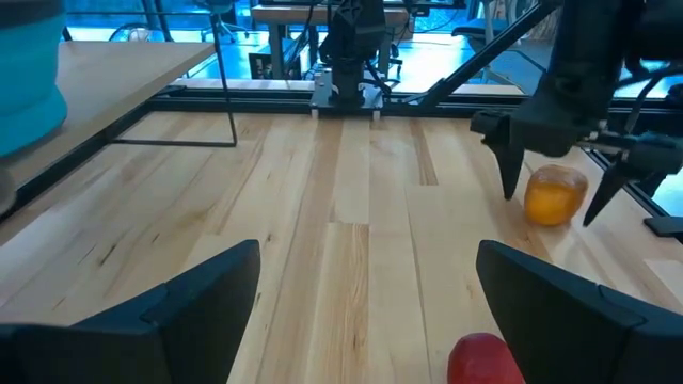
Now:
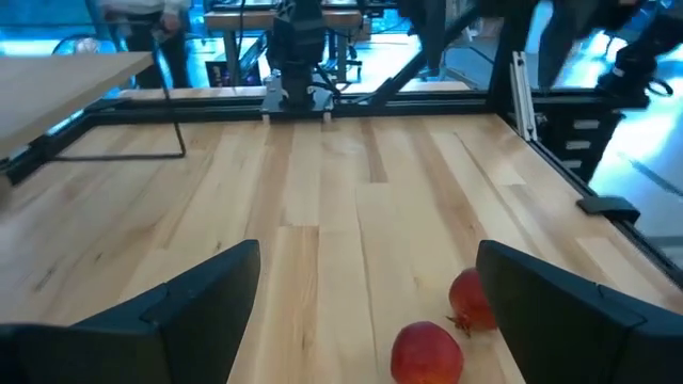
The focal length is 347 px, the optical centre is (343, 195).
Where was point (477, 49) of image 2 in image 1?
[523, 52]
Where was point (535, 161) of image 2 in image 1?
[595, 173]
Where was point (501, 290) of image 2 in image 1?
on the gripper
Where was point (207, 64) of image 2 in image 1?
[250, 56]
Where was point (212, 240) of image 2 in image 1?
[263, 231]
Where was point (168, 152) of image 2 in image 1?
[220, 140]
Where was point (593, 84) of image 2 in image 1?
[663, 94]
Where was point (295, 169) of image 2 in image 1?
[344, 165]
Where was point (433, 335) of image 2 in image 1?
[494, 348]
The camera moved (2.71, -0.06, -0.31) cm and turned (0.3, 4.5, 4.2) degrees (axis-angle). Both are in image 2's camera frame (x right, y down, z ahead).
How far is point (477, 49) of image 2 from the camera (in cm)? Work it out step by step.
Same point in image 1: (523, 52)
Lens distortion: small
Without the rotation = (523, 52) rotated by (-0.3, -4.5, -4.2) degrees = (479, 48)
Shift in x = 479 - 477 = 2 px, too small to triangulate
Estimated depth ≈ 365.9 cm
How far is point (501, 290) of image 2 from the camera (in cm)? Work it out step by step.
Same point in image 1: it moves with the camera, so can't triangulate
Estimated depth ≈ 9.3 cm
